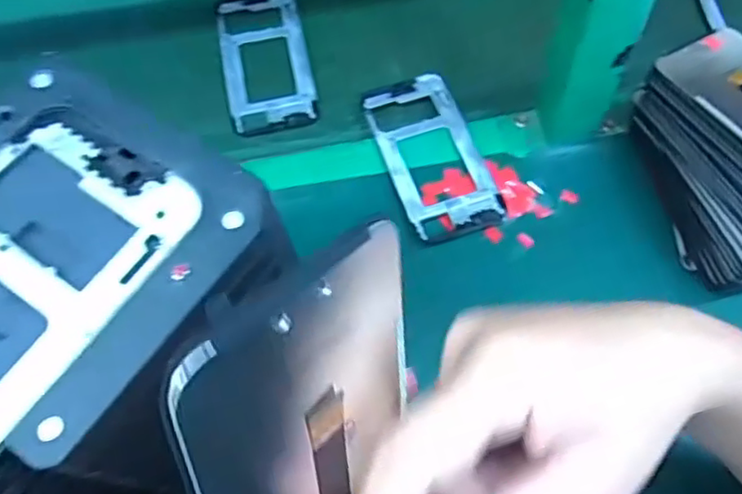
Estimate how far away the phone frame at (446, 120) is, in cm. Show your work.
Edges: (401, 82), (464, 232)
Real span: about 13.3 cm
Span in pixels = sqrt((464 - 401)^2 + (232 - 82)^2) = 163 px
Focal length: about 640 px
Distance from the camera = focal length * real span / span in pixels = 640 * 13.3 / 163 = 52.2 cm
